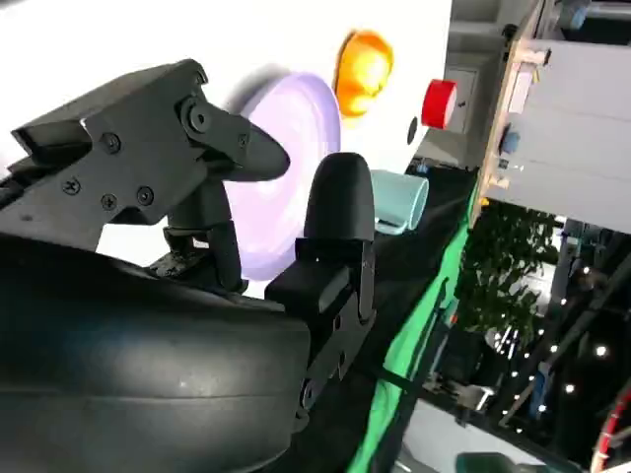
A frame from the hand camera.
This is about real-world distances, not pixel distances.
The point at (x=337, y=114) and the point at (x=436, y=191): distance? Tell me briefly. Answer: 0.8 metres
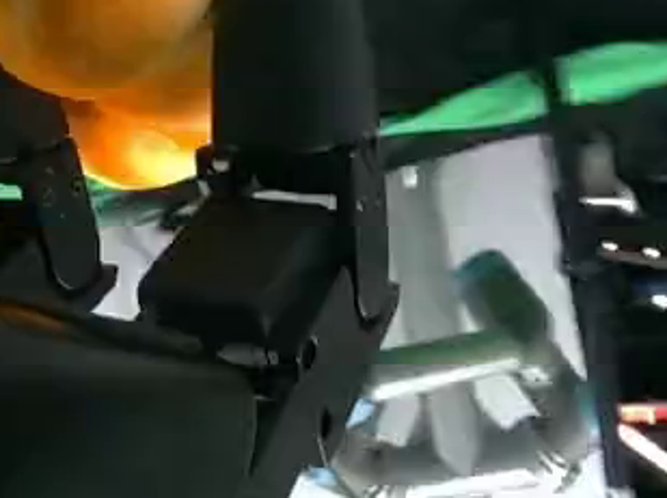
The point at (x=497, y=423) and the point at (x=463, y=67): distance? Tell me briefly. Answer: 1.0 metres
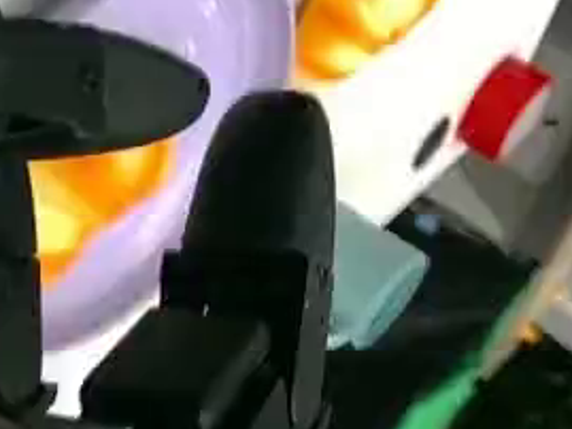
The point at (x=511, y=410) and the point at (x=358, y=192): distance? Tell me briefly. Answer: 3.7 metres
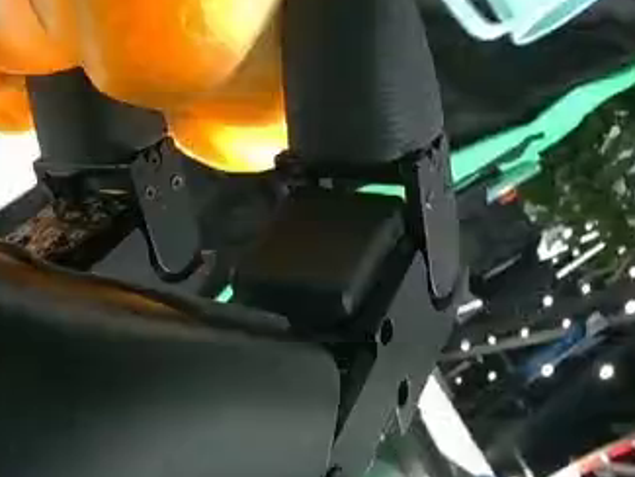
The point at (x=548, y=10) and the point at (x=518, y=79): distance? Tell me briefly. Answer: 0.5 metres
